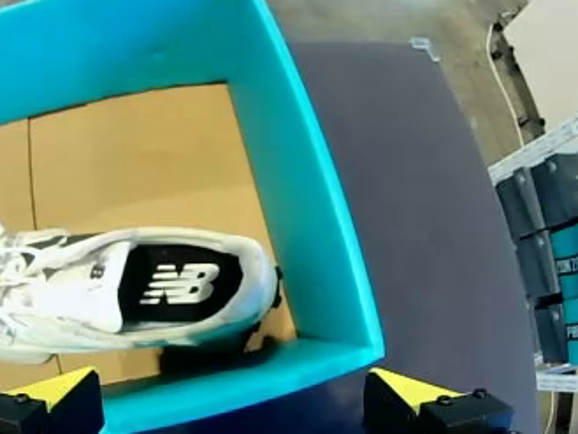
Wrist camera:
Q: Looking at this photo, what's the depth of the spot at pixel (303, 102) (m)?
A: About 0.221 m
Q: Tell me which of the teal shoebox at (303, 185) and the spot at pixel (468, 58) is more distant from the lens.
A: The spot at pixel (468, 58)
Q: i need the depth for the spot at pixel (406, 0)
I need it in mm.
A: About 1787 mm
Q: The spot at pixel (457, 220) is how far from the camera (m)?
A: About 0.408 m
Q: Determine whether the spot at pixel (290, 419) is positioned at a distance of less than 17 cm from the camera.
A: Nope
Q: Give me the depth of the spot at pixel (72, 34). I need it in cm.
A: About 23.9 cm
